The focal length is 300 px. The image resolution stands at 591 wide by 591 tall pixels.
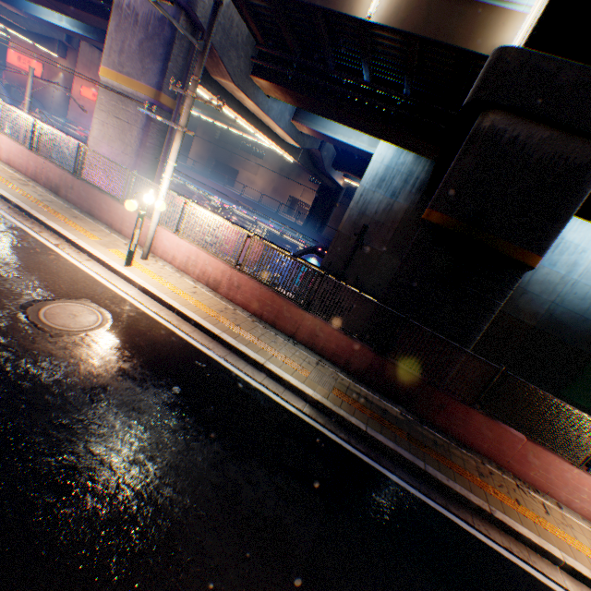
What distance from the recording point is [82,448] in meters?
3.93

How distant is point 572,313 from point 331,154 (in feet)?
72.0

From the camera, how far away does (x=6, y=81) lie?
35125mm

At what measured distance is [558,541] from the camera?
19.5 ft

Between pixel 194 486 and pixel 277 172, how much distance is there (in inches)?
2180

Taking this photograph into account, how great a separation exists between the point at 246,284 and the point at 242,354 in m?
2.62

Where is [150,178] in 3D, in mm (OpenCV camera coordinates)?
(-6266, -5065, 12812)

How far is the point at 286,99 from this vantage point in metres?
15.0

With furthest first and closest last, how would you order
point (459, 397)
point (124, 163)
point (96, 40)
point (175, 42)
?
point (96, 40) → point (124, 163) → point (175, 42) → point (459, 397)

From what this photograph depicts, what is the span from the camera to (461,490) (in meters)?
6.07

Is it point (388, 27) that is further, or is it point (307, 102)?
point (307, 102)

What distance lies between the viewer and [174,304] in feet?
25.9

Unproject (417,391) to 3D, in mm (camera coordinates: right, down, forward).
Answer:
(3274, 2557, 7906)

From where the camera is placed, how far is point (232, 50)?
1239cm

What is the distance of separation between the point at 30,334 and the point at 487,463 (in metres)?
10.4

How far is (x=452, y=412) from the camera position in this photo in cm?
769

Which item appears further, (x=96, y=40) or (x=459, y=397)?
(x=96, y=40)

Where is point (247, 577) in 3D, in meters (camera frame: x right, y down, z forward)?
(-0.55, 3.28, 3.43)

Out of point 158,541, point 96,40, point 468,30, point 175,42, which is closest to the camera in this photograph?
point 158,541

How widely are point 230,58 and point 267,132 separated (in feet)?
24.5

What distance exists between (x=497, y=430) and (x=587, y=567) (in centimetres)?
257

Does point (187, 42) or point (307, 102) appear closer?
point (187, 42)

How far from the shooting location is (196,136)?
190 ft
